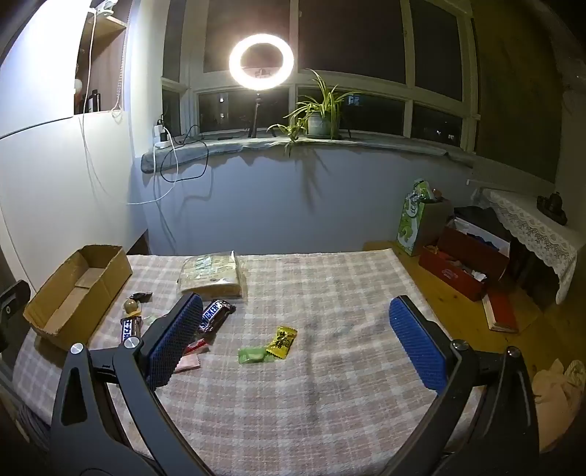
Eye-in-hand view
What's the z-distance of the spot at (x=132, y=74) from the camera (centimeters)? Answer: Close to 54.7 centimeters.
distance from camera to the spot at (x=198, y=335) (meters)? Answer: 0.270 meters.
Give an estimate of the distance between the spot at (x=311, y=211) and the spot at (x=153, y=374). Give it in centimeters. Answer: About 84.2 centimeters, straight-line.
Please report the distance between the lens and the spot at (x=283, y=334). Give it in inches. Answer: The depth is 11.3 inches.
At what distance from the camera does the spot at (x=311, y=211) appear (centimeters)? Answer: About 88.0 centimeters.
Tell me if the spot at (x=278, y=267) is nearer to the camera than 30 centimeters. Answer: No
